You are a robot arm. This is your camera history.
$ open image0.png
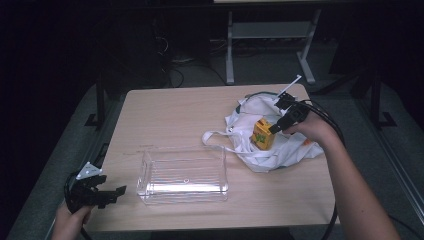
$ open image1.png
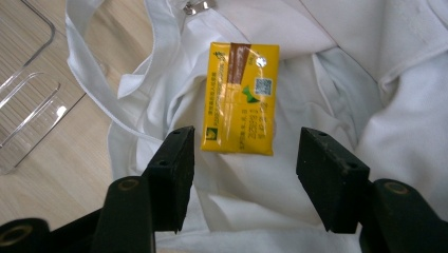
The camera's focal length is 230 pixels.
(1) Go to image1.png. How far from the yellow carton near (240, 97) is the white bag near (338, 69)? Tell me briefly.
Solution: My estimate is 0.144 meters.
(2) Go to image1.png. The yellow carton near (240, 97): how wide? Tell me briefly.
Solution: It measures about 0.038 meters.
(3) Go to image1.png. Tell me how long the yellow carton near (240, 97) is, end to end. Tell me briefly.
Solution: Around 0.061 meters long.
